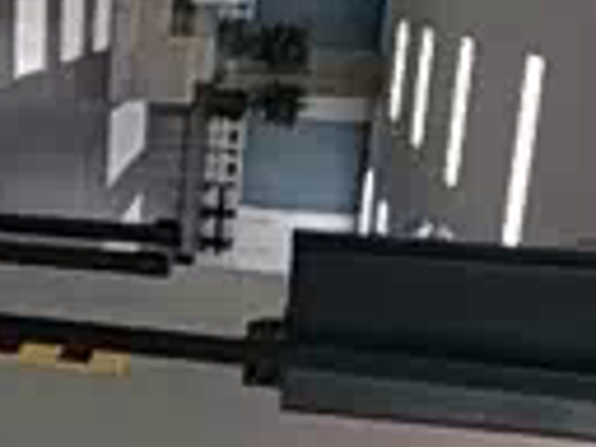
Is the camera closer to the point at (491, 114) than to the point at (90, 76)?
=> no
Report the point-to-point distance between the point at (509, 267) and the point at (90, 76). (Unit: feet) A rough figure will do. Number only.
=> 15
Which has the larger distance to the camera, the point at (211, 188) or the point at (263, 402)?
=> point at (211, 188)
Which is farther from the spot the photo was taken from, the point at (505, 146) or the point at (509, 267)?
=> point at (505, 146)
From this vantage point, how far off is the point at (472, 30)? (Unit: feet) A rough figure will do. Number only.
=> 27
